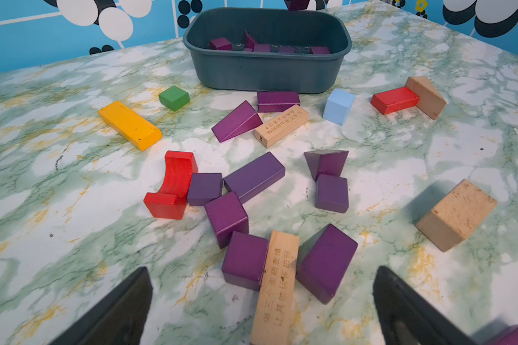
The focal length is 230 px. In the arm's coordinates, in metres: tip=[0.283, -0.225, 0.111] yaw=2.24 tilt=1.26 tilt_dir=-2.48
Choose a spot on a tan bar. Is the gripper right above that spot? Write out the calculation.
Tan bar: pixel (276, 292)
Where the gripper would land: (255, 323)
Error right in the picture ≈ 0.016 m
Error up in the picture ≈ 0.018 m
Picture right, in the arm's axes = (cos(yaw), sin(yaw)) = (cos(2.24), sin(2.24)) = (-0.620, 0.784)
Picture up, in the arm's axes = (-sin(yaw), cos(yaw)) = (-0.784, -0.620)
Move = error right * picture right + error up * picture up = 0.016 * (-0.620, 0.784) + 0.018 * (-0.784, -0.620) = (-0.024, 0.001) m
Goal = tip + move = (0.283, -0.225) + (-0.024, 0.001) = (0.259, -0.224) m
Length of the move = sqrt((-0.024)^2 + 0.001^2) = 0.024 m
Lined up (within 0.02 m)? 0.024 >= 0.02, so no
